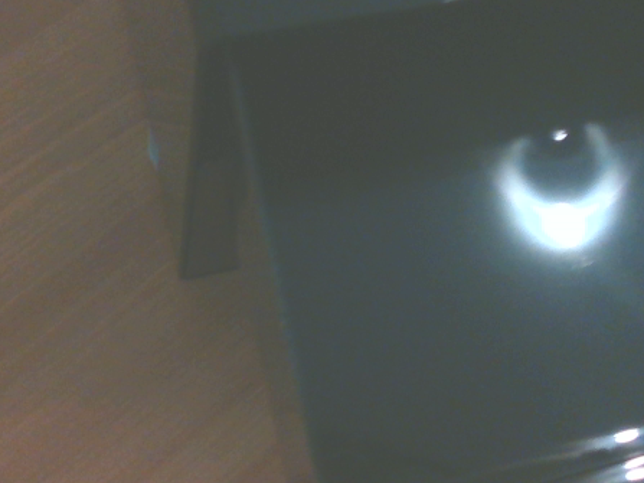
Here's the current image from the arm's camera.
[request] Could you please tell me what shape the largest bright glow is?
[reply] A crescent, like a thick U.
[request] Looking at this photo, what's the depth of the point at (483, 338) (mm)? No need to be exact. Use a full sentence.
[reply] Looking through the camera, the point at (483, 338) is about 285 millimeters away.
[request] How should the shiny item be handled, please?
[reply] Gently, by its edges, to avoid smudges or scratches.
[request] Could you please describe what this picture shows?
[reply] It is a blurry close view of a dark, glossy surface reflecting bright light, beside a brown surface with a wood-like grain.
